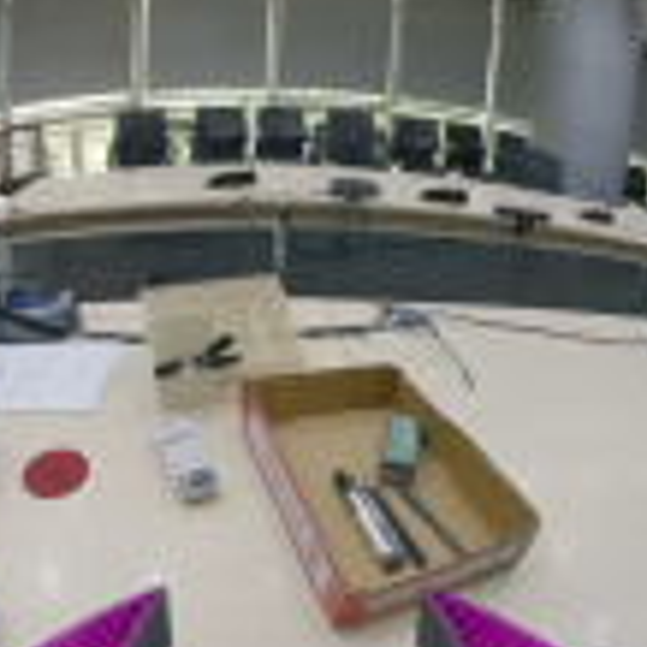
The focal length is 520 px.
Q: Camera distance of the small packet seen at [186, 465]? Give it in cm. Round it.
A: about 57 centimetres
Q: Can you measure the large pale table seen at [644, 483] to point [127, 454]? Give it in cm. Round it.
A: about 73 centimetres
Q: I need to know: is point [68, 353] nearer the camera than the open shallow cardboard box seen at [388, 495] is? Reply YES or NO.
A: NO
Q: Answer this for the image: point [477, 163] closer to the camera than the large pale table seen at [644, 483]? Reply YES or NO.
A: NO
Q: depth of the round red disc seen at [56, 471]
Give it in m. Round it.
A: about 0.57 metres
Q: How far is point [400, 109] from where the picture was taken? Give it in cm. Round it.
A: about 566 centimetres
